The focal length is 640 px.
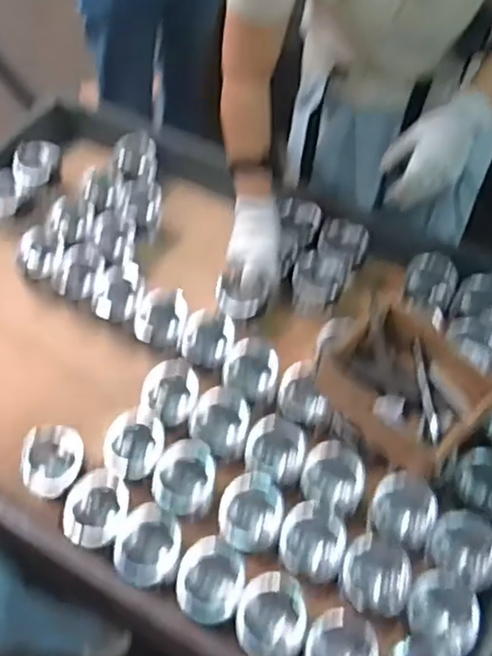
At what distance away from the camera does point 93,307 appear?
3.403 ft

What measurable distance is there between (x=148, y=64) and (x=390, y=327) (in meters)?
0.812

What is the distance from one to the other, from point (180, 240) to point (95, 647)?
2.668 feet

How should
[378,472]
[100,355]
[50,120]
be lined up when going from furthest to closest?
1. [50,120]
2. [100,355]
3. [378,472]

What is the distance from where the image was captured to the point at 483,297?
3.376 feet

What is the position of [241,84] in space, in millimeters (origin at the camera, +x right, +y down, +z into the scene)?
(-7, -355, 922)

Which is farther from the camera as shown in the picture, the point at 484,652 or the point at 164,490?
the point at 164,490

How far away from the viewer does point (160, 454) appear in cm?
88.2

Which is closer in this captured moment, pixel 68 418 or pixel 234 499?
pixel 234 499

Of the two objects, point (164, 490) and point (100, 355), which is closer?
point (164, 490)

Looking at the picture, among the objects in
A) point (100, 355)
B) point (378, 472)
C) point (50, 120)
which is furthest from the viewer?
point (50, 120)

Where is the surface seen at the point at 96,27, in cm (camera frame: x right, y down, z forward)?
(-30.0, -60.1, 125.0)

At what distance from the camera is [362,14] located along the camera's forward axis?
0.847 metres

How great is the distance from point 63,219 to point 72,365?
265 mm

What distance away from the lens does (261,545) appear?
0.833m

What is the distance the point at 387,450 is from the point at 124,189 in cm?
64.1

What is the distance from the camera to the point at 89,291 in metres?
1.039

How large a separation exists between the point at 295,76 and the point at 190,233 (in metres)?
0.331

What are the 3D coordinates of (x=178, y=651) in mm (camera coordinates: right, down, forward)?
(-79, 377, 759)

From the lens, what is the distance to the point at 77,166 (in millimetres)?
1260

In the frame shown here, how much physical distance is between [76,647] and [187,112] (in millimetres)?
1228

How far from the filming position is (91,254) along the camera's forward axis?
1.039 metres

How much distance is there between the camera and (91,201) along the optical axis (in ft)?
3.666
